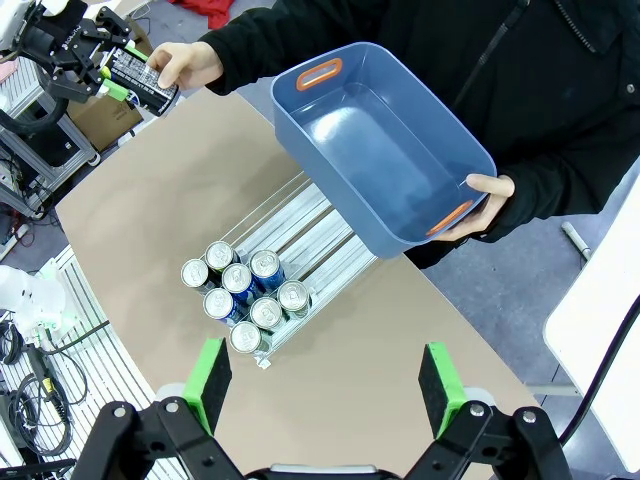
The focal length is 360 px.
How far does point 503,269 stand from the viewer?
1.706 m

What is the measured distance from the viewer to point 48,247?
5.497 feet

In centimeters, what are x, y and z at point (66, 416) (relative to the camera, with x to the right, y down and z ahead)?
(-69.6, 46.0, 74.3)

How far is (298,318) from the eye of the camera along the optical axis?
67.1cm

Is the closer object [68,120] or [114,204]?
[114,204]

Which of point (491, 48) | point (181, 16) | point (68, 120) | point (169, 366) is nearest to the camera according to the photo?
point (491, 48)

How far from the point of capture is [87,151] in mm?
1672

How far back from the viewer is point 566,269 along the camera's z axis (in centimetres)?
169.3

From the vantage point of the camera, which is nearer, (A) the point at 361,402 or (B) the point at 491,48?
(B) the point at 491,48

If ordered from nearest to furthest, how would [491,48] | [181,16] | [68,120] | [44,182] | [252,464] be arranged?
[491,48] < [252,464] < [68,120] < [44,182] < [181,16]

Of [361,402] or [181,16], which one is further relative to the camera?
[181,16]

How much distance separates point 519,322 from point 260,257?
1557mm

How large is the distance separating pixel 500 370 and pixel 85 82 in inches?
34.72

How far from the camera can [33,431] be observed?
72.4 centimetres

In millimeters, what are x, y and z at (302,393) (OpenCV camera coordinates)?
(-31, 281, 667)

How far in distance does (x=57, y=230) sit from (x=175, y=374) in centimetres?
163.4

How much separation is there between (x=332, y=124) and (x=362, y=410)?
0.527 metres

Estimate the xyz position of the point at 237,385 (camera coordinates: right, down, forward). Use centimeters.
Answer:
(-16.2, 27.0, 67.2)

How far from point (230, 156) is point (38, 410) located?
93.1 cm

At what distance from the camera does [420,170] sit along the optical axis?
0.521 metres

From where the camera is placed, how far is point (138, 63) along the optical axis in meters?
0.381

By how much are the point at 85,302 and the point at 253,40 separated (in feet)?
2.680

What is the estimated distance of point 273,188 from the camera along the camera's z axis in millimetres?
802
